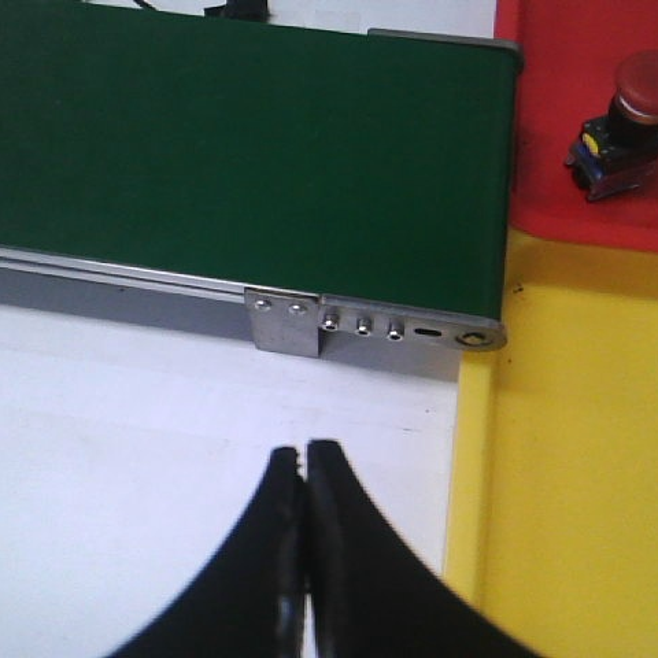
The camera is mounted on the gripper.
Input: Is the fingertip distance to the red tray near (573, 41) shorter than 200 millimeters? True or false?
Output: false
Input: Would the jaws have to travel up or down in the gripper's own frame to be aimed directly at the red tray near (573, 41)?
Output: up
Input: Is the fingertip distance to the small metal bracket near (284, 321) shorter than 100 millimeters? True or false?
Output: false
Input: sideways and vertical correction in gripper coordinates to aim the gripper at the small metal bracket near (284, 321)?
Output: left 12 millimeters and down 41 millimeters
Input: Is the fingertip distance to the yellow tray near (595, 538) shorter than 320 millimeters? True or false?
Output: true
